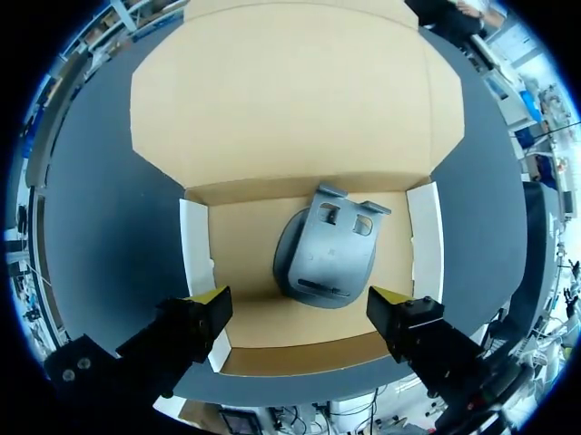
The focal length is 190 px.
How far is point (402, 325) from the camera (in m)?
0.061
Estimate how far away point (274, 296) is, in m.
0.159
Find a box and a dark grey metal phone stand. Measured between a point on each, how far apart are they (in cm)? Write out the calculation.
Box: pixel (267, 100), depth: about 9.9 cm
Dark grey metal phone stand: pixel (325, 249), depth: about 14.3 cm
Difference in the image plane: about 10.4 cm
Depth difference = 14.3 - 9.9 = 4.4 cm
Distance = sqrt(difference in the image plane^2 + depth difference^2) = sqrt(10.4^2 + 4.4^2) = 11.3 cm
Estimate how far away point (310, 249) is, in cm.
14.2
